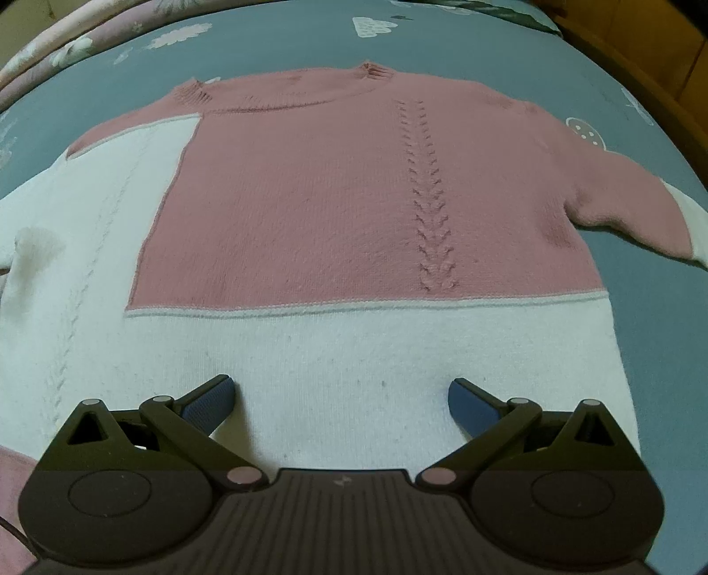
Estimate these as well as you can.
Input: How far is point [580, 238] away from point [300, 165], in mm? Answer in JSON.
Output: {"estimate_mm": 189}
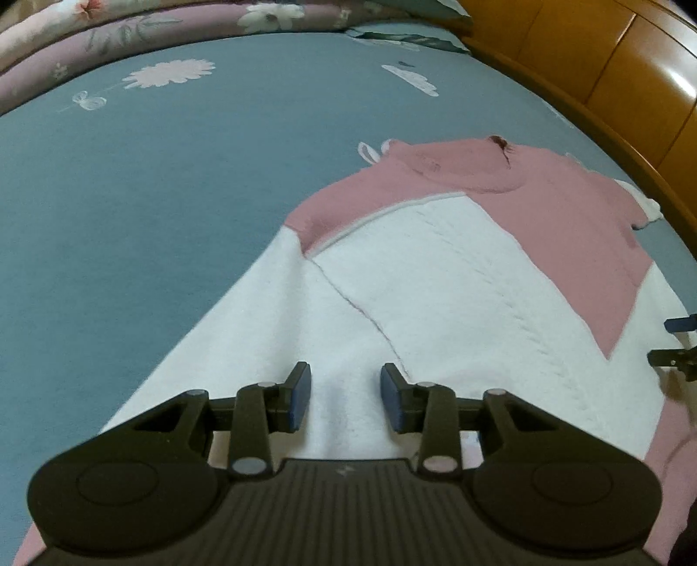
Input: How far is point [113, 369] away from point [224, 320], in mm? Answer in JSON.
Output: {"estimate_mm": 71}
